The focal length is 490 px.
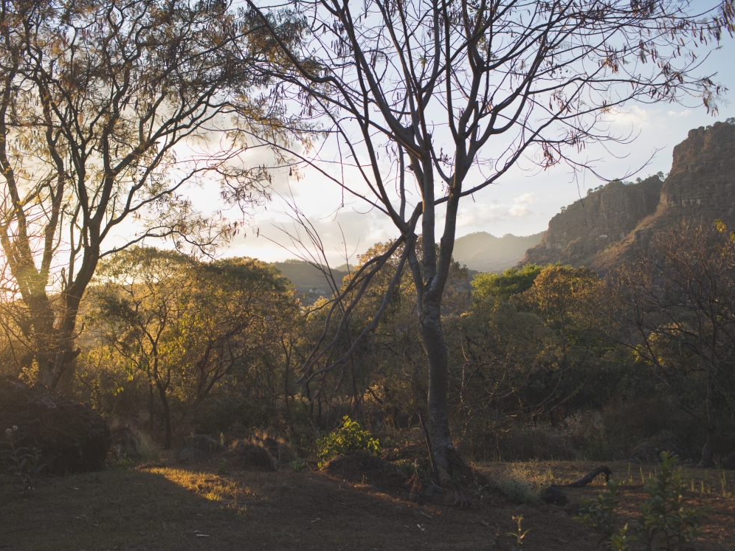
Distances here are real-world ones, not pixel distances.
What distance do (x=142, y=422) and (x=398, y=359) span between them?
8802 mm

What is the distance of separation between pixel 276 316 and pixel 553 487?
11.8 m

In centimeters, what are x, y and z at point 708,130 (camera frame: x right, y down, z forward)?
(4492, -1908, 6379)

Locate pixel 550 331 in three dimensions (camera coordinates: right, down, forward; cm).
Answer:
(664, 204, 1775)

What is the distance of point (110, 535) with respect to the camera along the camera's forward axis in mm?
4410

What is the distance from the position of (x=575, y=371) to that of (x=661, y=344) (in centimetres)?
593

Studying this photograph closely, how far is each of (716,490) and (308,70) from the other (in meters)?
7.46

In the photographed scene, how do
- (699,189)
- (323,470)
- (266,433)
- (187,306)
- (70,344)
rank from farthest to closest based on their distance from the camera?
1. (699,189)
2. (187,306)
3. (266,433)
4. (70,344)
5. (323,470)

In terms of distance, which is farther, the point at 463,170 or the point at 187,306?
the point at 187,306

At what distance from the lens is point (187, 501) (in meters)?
5.49

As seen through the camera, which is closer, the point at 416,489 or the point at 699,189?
the point at 416,489

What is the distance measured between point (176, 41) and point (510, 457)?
10958 mm

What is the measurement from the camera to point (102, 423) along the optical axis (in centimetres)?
791

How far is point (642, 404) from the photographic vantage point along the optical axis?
49.0 ft

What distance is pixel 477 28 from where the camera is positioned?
5724 millimetres

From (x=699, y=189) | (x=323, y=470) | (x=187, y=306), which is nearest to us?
(x=323, y=470)

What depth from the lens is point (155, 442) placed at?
13509 millimetres

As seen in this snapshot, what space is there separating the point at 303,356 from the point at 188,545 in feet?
31.7

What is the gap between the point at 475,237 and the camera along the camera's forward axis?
177 ft

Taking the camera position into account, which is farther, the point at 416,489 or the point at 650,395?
the point at 650,395

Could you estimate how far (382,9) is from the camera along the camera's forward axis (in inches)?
229

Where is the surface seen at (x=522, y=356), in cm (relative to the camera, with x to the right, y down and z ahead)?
(433, 226, 1364)

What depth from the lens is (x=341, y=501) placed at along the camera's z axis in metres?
5.52
